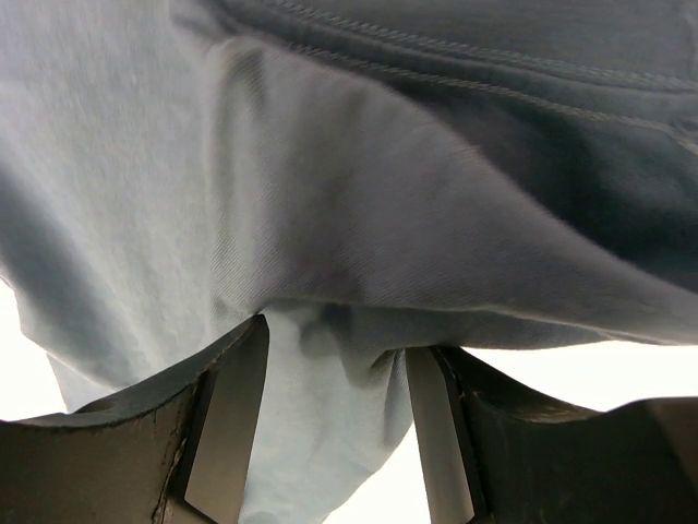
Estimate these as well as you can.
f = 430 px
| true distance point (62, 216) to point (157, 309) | 5 centimetres |
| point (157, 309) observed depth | 18 centimetres |
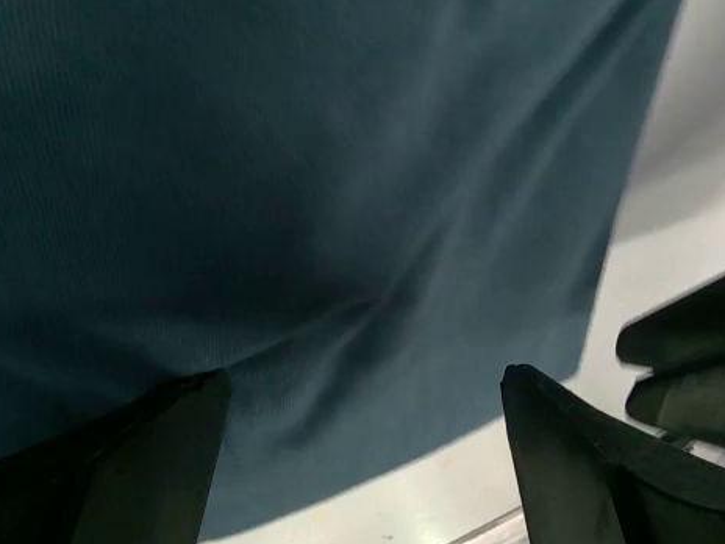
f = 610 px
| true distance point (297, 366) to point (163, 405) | 5 centimetres |
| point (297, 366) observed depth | 15 centimetres |
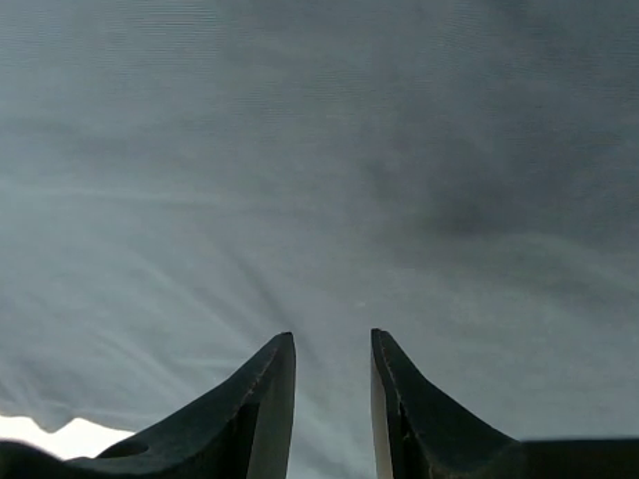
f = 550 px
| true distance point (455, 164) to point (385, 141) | 2 centimetres |
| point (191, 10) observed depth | 14 centimetres |
